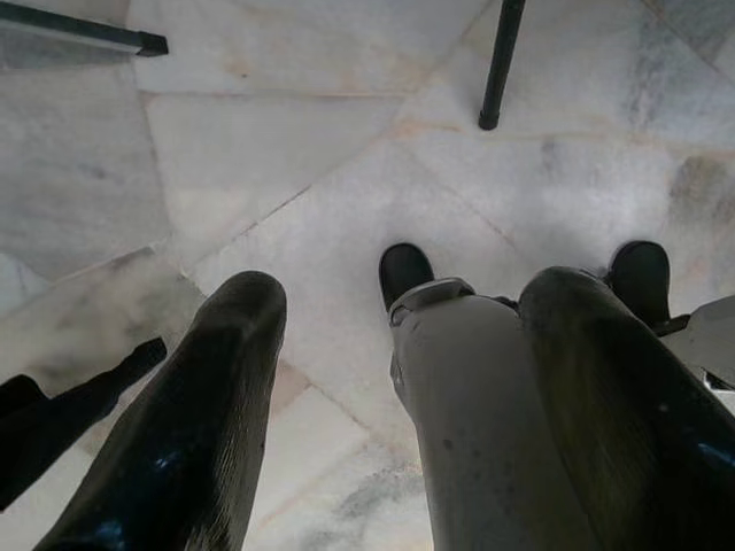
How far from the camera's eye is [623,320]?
7.6 centimetres

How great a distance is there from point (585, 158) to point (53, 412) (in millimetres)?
671

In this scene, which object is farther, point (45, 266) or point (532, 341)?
point (45, 266)

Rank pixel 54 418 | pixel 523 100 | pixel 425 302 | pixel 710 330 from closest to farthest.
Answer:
pixel 425 302
pixel 710 330
pixel 54 418
pixel 523 100

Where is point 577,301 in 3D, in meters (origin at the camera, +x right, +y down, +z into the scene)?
(0.039, 0.004, 0.084)

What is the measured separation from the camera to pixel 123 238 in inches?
23.92

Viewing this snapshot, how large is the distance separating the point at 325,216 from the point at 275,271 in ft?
0.323

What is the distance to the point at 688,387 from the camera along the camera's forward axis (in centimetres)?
6.3

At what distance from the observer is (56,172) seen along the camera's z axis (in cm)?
59.7

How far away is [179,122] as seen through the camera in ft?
1.896

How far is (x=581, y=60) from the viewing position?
21.72 inches

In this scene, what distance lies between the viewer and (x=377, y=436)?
0.627 metres

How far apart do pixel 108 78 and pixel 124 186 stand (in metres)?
0.134

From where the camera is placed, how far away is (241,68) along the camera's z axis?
56.4cm

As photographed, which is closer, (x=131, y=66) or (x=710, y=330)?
(x=710, y=330)

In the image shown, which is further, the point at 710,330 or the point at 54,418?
the point at 54,418

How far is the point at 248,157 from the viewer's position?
58.3 centimetres

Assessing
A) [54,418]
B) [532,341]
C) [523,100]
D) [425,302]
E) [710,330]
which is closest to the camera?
[532,341]

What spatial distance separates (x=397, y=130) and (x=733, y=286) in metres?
0.470

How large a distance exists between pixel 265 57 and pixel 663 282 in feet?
1.841

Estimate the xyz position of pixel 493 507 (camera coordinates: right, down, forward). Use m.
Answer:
(0.026, 0.047, 0.094)

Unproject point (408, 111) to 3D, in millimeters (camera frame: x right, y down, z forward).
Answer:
(50, -204, 567)

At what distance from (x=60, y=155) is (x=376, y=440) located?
56.3cm
